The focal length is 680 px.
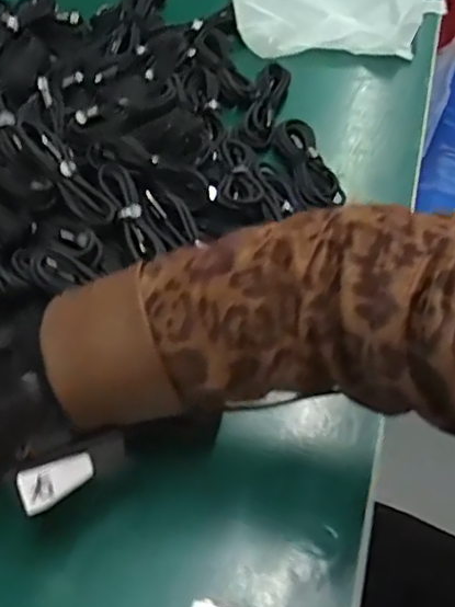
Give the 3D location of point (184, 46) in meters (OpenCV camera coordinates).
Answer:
(-0.044, -0.257, 0.684)

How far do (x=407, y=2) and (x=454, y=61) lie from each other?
86.1 centimetres

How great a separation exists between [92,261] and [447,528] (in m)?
0.369

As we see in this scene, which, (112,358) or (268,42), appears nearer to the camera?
(112,358)

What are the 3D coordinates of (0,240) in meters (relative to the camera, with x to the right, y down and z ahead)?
(-0.176, -0.049, 0.516)

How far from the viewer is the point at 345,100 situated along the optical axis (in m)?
0.661

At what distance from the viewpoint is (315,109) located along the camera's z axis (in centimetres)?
64.7

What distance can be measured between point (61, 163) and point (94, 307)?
0.237 m

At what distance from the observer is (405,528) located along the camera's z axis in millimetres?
617

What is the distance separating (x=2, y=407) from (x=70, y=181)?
0.791 feet

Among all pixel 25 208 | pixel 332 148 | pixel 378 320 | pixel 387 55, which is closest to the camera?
pixel 378 320

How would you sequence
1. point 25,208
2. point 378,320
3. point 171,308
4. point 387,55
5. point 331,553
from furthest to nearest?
point 387,55
point 25,208
point 331,553
point 171,308
point 378,320

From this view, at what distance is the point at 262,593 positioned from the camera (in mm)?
406

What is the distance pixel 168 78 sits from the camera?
26.04 inches

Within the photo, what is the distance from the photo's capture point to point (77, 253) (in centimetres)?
49.4

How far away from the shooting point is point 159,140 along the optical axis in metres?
0.574

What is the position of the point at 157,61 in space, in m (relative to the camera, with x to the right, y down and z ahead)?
(-0.069, -0.233, 0.657)

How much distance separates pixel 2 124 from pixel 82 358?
320mm

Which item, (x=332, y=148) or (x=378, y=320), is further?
(x=332, y=148)

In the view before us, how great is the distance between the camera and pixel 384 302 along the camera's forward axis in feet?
0.961

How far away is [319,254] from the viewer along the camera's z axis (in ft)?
1.033

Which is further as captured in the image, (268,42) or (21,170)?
(268,42)
